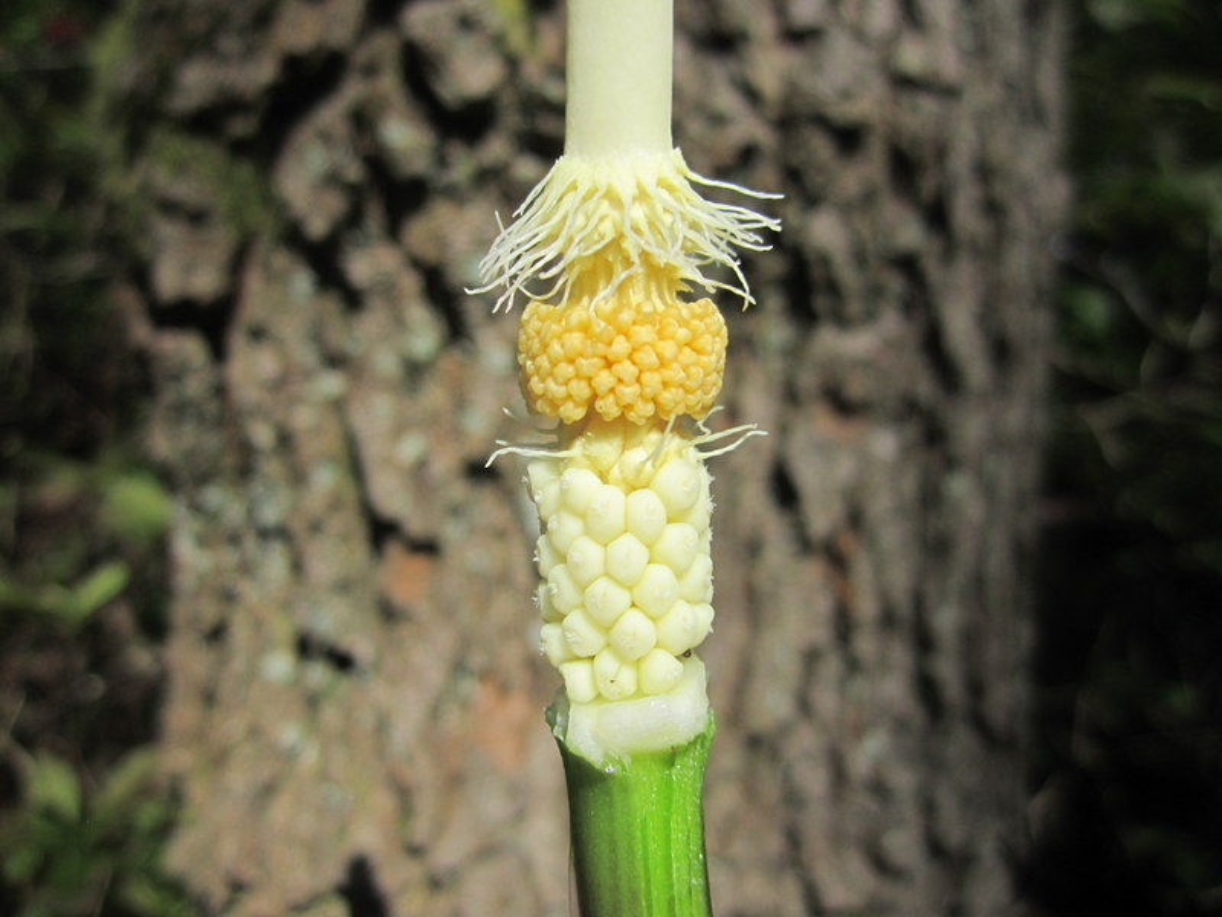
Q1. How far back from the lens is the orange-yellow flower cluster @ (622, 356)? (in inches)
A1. 4.8 inches

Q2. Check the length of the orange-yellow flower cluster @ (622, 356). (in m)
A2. 0.014 metres

